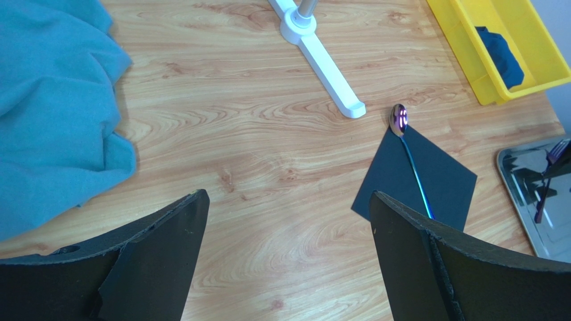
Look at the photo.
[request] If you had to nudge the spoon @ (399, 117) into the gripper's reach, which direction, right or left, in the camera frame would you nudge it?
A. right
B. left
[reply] B
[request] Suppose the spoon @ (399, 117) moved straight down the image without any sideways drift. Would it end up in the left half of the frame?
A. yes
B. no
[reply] B
